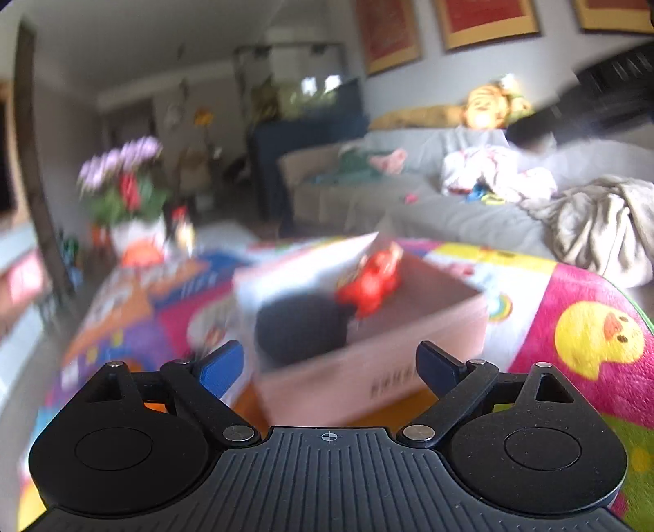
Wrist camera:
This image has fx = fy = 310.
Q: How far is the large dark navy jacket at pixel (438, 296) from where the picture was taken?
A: I'd need a view that shows the large dark navy jacket, and this one doesn't.
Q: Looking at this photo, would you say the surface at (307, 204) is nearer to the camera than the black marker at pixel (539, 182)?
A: I can't tell, because I don't see any black marker.
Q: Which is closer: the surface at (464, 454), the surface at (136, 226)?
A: the surface at (464, 454)
